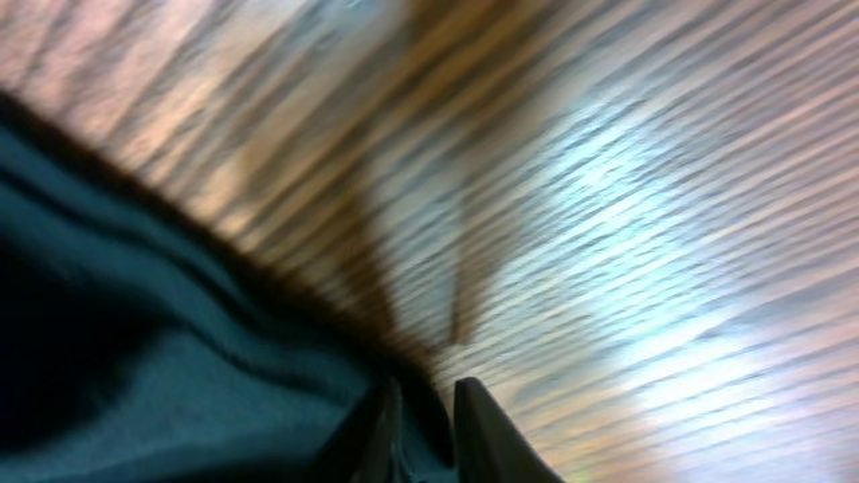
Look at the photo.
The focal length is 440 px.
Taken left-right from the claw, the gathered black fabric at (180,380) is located 5.5 cm to the left.
